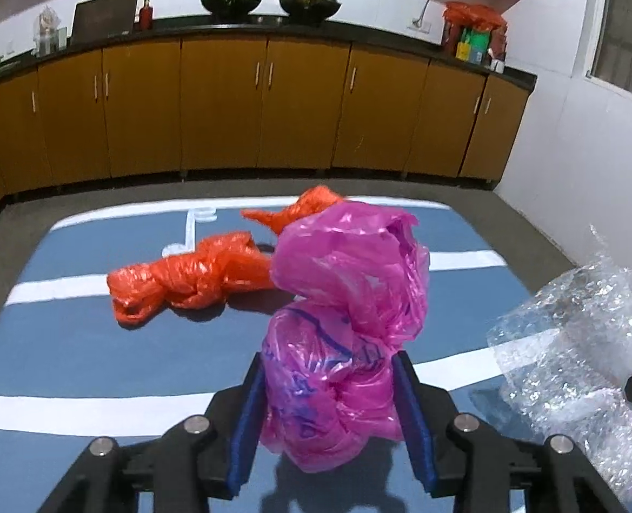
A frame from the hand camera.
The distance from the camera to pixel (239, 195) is 145.8 centimeters.
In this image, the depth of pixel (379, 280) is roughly 11.2 centimeters.
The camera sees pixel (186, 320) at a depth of 23.3 centimeters.
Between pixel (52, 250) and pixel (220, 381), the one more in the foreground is pixel (220, 381).
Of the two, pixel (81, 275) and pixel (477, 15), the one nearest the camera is pixel (81, 275).
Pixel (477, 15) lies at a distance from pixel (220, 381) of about 231.1 centimeters.
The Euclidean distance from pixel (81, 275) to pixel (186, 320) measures 13.0 centimeters.
